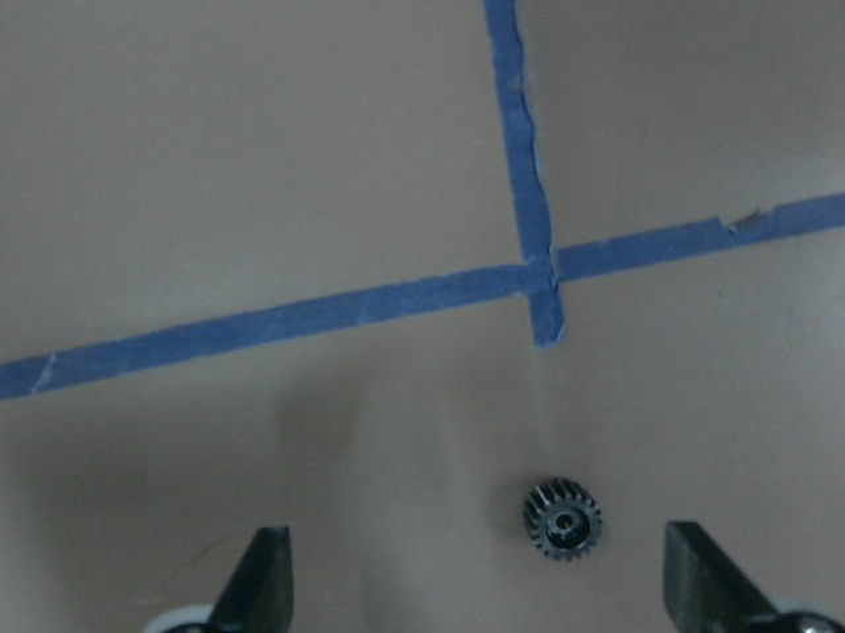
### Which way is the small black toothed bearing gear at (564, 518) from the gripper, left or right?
right

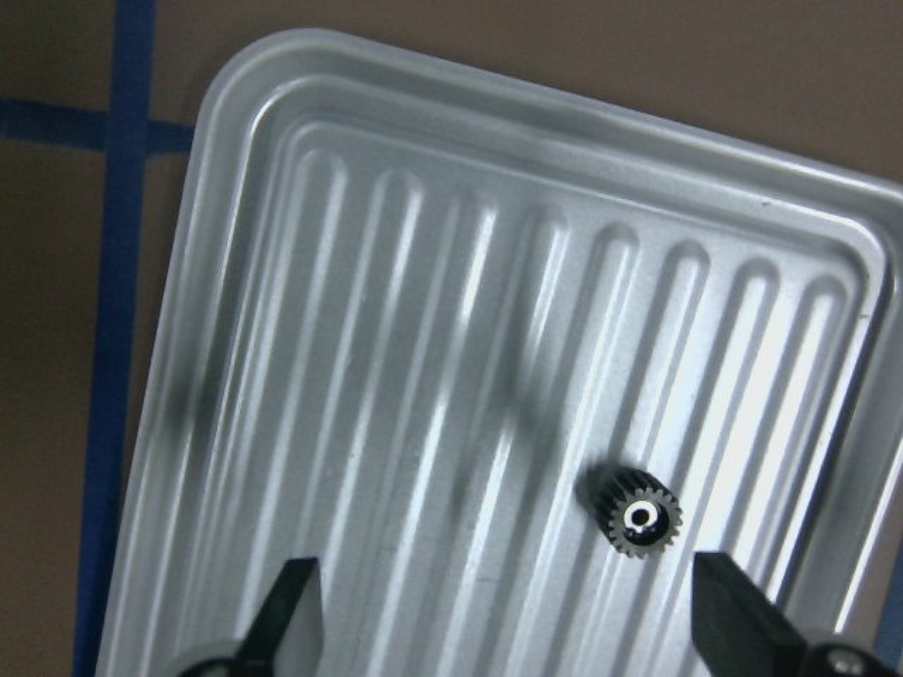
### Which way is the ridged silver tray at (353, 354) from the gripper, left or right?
left

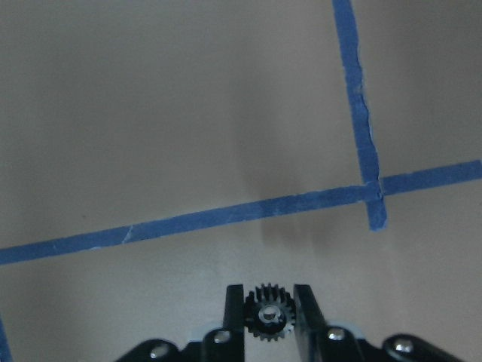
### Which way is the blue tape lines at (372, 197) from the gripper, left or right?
right

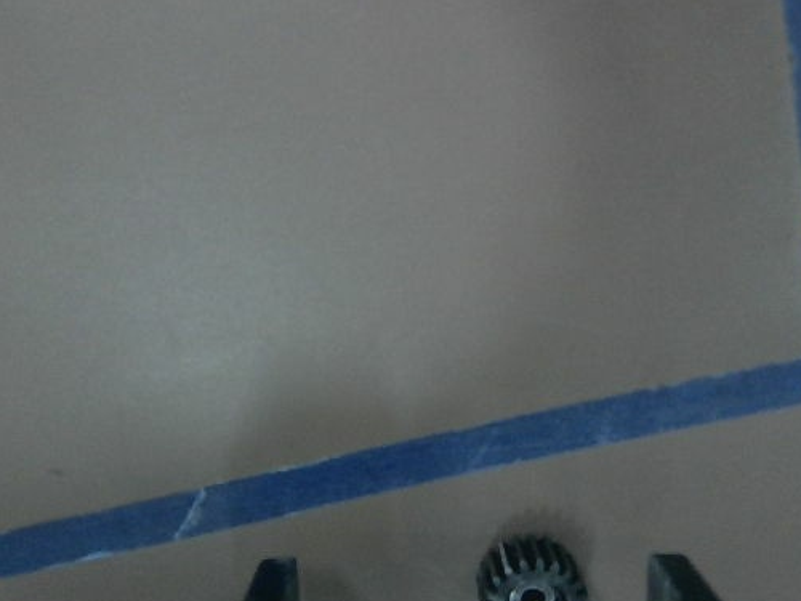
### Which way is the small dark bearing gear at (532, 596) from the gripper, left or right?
right

